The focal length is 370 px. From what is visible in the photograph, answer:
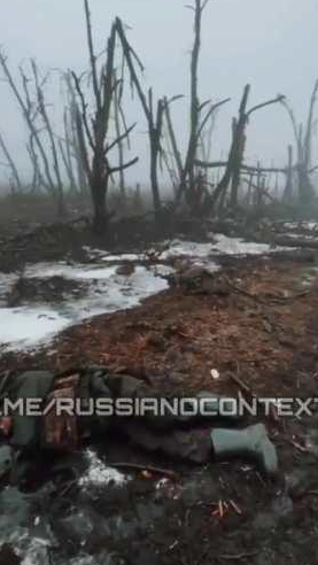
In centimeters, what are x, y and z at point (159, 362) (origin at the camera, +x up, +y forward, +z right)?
(-84, 408, 0)

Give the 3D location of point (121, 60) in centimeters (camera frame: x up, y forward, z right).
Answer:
(649, 1019, -111)

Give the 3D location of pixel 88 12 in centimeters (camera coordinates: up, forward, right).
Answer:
(696, 884, -180)

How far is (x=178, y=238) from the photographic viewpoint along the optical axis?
11.2 meters

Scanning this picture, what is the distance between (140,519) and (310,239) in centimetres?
1033

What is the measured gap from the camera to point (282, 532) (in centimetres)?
238

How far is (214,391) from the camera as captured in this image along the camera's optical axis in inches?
143

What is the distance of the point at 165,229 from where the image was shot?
38.9 feet

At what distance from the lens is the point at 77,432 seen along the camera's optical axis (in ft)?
9.66

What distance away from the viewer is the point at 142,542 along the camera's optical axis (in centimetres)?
230

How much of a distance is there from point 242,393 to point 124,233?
7969 mm

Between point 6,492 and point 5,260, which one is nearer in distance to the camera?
point 6,492

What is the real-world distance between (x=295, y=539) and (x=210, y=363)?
1870 mm

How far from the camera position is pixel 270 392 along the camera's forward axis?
3.69 meters

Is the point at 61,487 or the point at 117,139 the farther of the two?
the point at 117,139

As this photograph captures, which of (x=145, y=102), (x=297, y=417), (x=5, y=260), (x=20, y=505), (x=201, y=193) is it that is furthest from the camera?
(x=201, y=193)

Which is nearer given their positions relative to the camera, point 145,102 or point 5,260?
point 5,260

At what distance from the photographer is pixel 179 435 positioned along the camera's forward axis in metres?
2.96

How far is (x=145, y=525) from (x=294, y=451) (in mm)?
1277

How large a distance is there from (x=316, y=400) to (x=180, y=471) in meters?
1.57

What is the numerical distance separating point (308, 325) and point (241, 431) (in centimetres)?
273

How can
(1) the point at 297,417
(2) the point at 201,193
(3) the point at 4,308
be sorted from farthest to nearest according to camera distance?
(2) the point at 201,193
(3) the point at 4,308
(1) the point at 297,417

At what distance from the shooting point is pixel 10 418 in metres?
3.00
